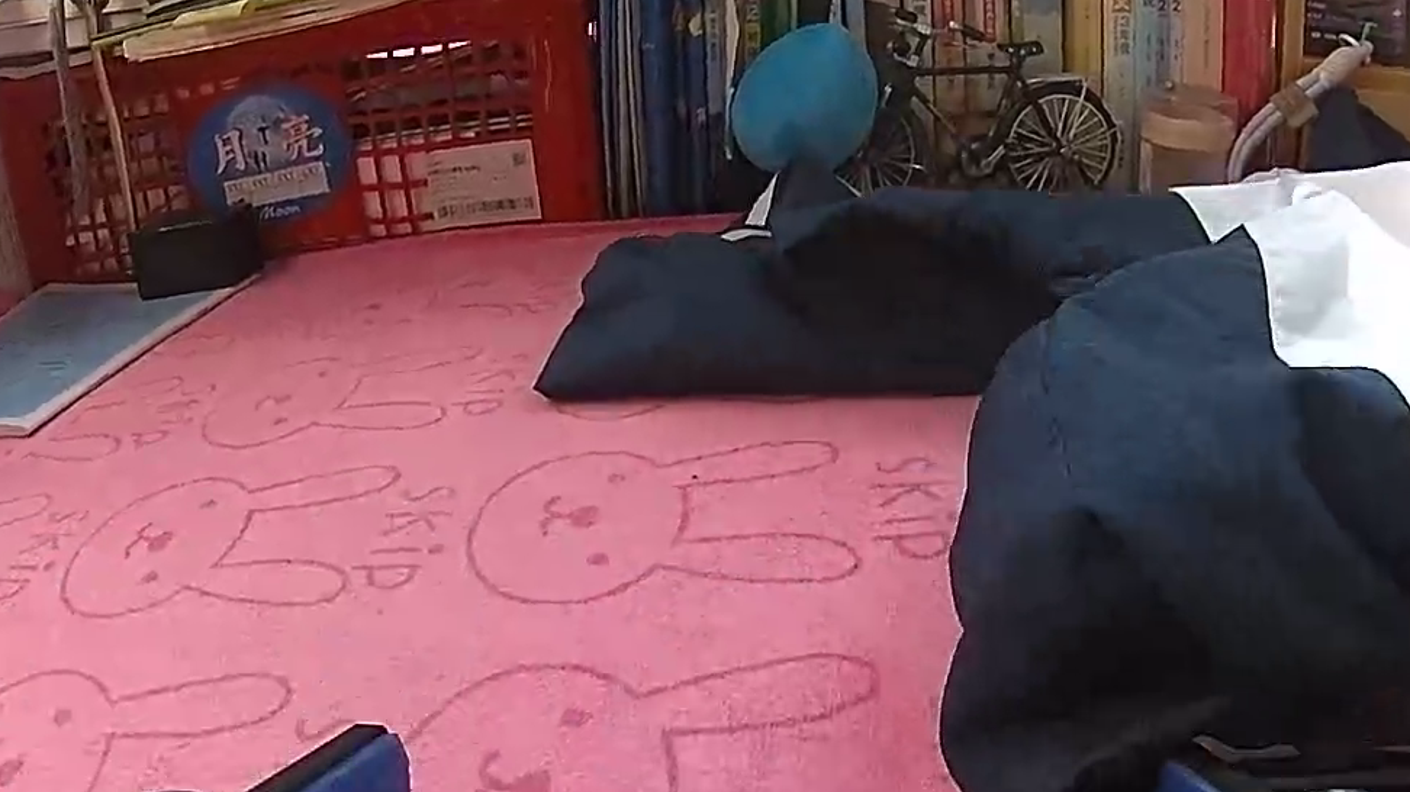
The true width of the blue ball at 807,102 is 6.9 cm.
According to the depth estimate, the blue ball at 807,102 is 48.7 cm from the camera.
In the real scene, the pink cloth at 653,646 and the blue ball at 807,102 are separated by 32.8 cm, point to point.
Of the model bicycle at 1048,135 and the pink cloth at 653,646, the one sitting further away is the model bicycle.
